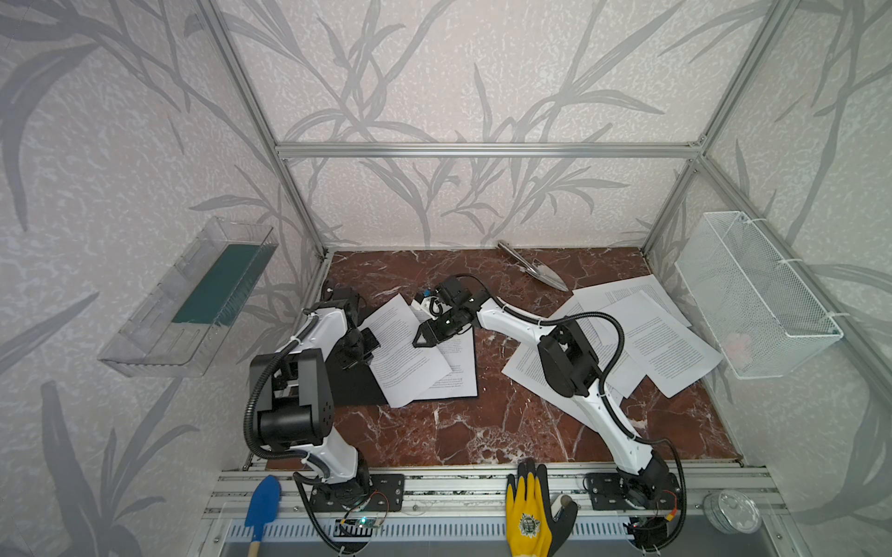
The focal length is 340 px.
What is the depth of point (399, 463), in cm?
79.6
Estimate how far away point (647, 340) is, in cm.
100.9
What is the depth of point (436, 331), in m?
0.874
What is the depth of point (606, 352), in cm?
98.5
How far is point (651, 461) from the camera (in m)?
0.662
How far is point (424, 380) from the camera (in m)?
0.914
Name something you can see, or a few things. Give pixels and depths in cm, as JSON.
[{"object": "aluminium frame post", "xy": [319, 248], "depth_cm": 123.3}, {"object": "silver metal trowel", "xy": [536, 268], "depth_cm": 117.2}, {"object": "blue trowel wooden handle", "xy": [263, 507], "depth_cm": 74.1}, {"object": "yellow black work glove", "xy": [528, 508], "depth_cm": 71.9}]
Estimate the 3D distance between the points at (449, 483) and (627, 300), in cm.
75.7
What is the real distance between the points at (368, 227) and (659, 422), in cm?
105.5
